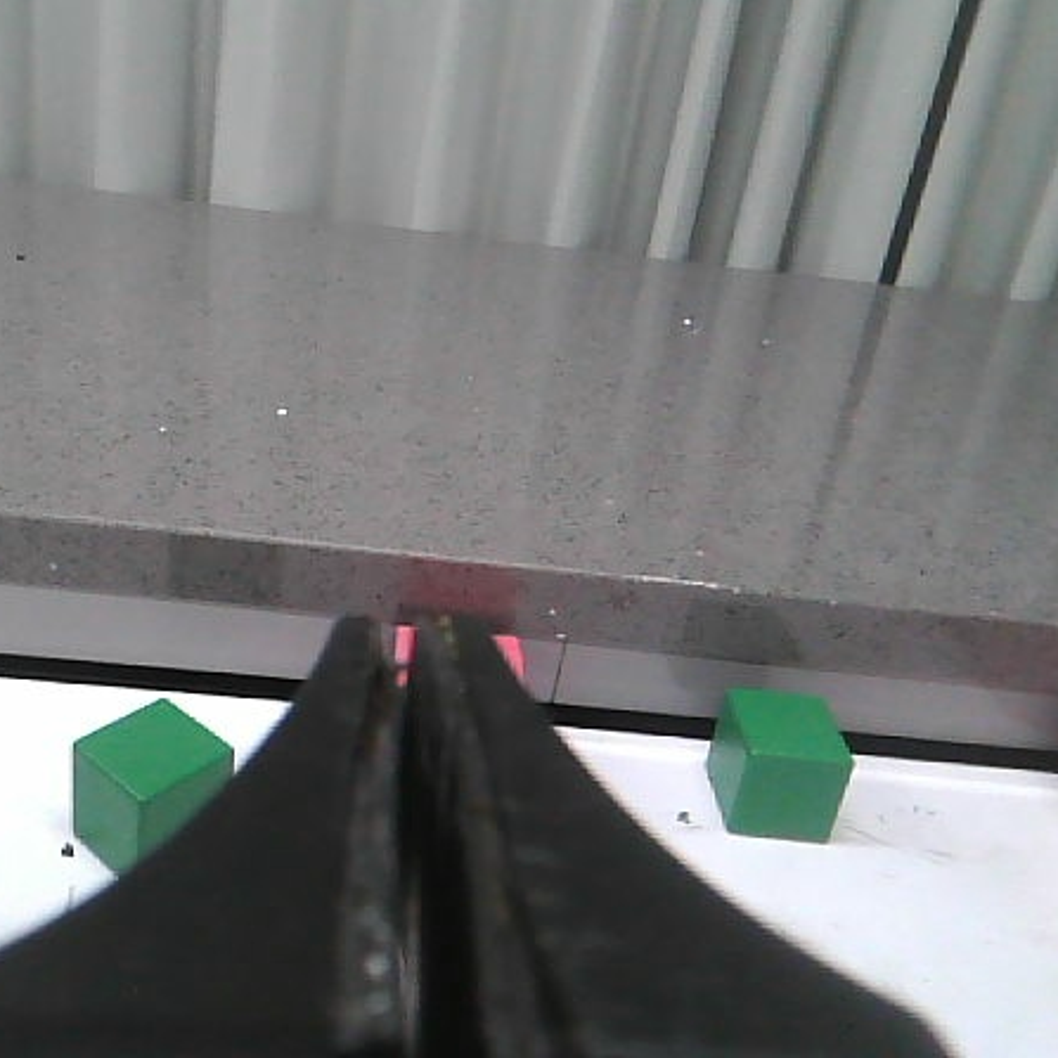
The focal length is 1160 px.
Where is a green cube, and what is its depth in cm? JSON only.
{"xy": [782, 760], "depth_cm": 52.5}
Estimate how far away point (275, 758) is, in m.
0.084
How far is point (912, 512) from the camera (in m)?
0.669
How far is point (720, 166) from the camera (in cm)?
114.5
